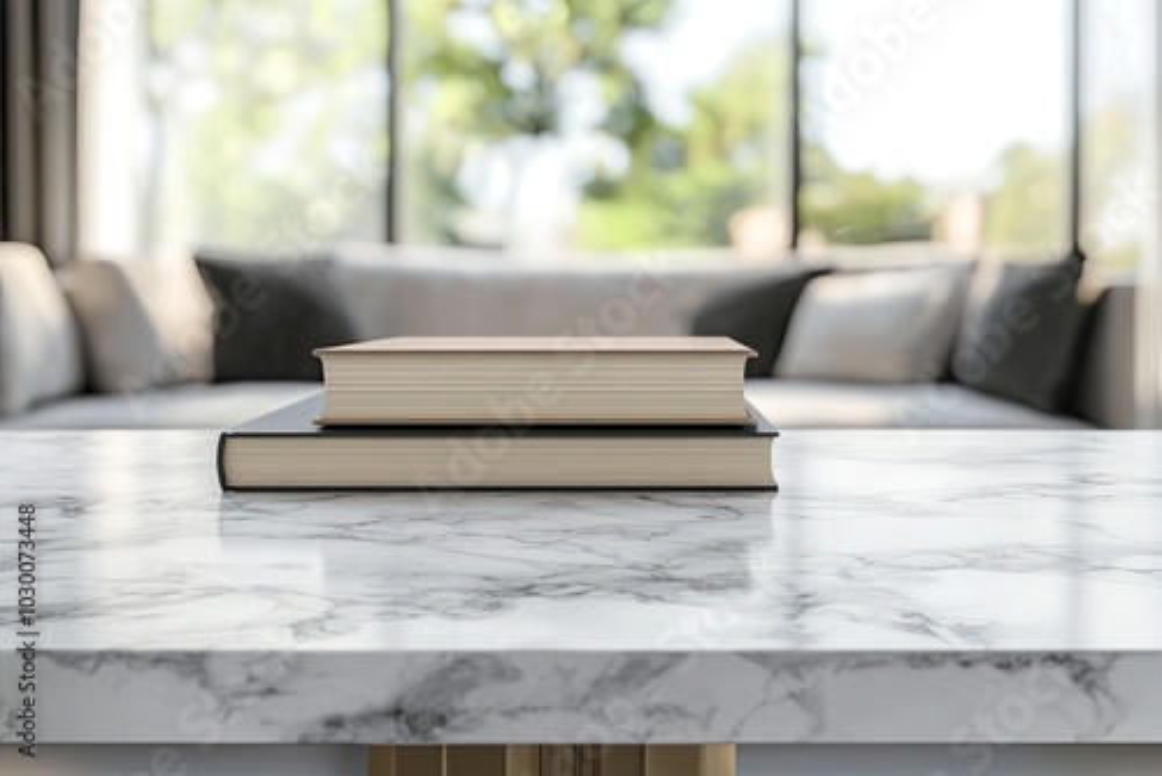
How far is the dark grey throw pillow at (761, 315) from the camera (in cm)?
311.7
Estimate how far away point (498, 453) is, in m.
0.693
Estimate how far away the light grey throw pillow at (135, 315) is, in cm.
293.0
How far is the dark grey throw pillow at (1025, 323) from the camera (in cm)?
269.3
